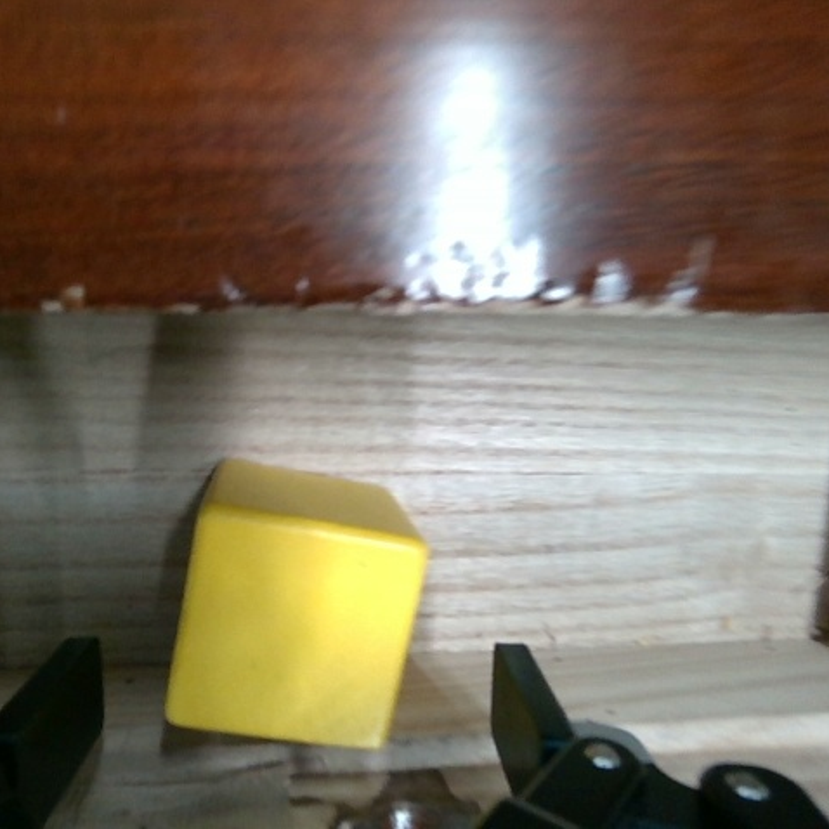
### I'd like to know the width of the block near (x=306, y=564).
4.9 centimetres

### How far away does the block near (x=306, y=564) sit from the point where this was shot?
14.1 centimetres

